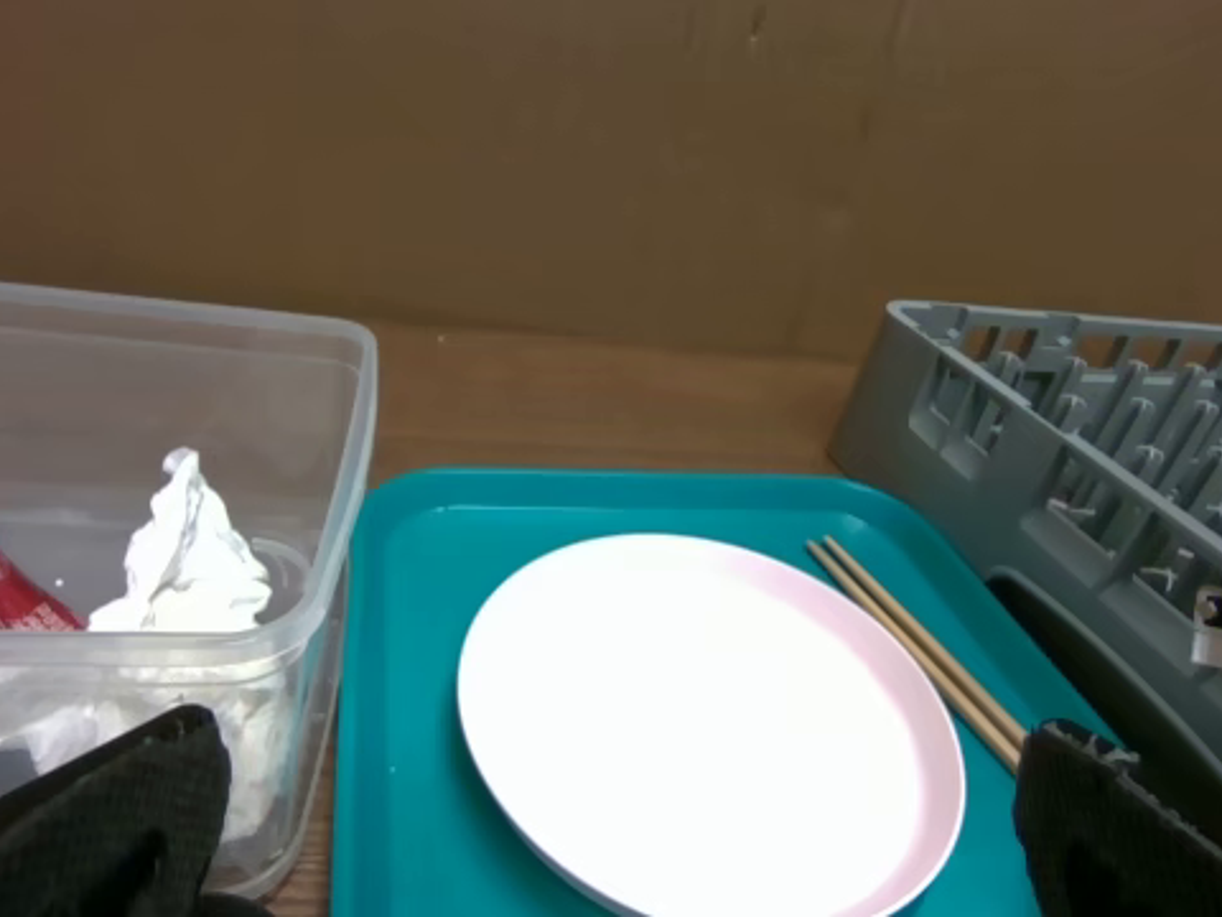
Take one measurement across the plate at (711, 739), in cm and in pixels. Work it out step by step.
True size ≈ 18.0 cm
Edge pixels: (462, 725), (950, 725)
Size in pixels = 950 - 462 = 488 px
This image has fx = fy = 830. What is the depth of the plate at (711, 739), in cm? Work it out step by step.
Distance = focal length · true size / size in pixels = 830 · 18.0 / 488 = 30.6 cm
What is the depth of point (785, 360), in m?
0.667
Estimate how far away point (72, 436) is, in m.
0.330
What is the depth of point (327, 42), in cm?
49.5
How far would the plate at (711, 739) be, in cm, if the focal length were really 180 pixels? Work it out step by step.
Distance = focal length · true size / size in pixels = 180 · 18.0 / 488 = 6.6 cm
